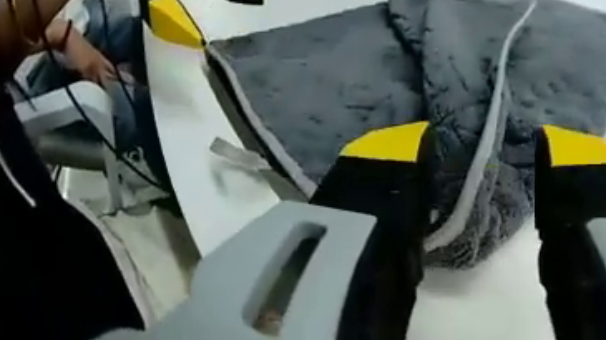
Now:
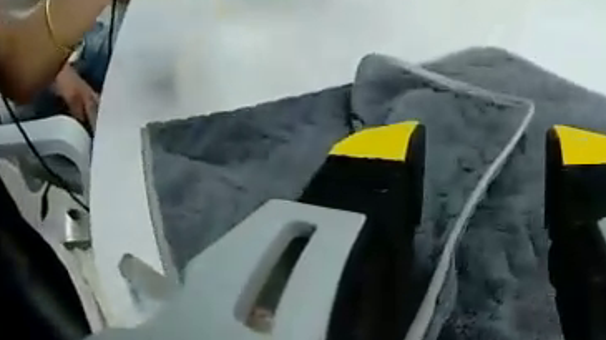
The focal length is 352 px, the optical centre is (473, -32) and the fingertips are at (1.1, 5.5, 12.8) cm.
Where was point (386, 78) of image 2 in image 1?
out of view
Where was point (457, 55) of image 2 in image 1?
out of view
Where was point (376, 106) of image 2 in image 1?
[413, 8]
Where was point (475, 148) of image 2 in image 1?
[492, 38]
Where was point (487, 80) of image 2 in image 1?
out of view
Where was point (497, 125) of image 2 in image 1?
[509, 16]
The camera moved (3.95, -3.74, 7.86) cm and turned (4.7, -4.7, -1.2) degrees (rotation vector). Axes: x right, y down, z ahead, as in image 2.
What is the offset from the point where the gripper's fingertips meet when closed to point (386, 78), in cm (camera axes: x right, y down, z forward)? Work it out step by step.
In image 1: out of view, so can't triangulate
Depth by eye ≈ 25.9 cm
Right of the camera ≈ -6.8 cm
Down from the camera ≈ 8.6 cm
From the fingertips = (right, down, depth) - fingertips = (-6.8, 8.6, 25.9) - (1.1, 5.5, 12.8) = (-7.9, 3.1, 13.1) cm
Between the fingers? no
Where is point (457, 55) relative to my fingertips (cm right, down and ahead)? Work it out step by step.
In image 1: out of view, so can't triangulate
Depth by eye ≈ 36.6 cm
Right of the camera ≈ -1.7 cm
Down from the camera ≈ 9.3 cm
From the fingertips = (right, down, depth) - fingertips = (-1.7, 9.3, 36.6) - (1.1, 5.5, 12.8) = (-2.8, 3.8, 23.8) cm
Between the fingers? no
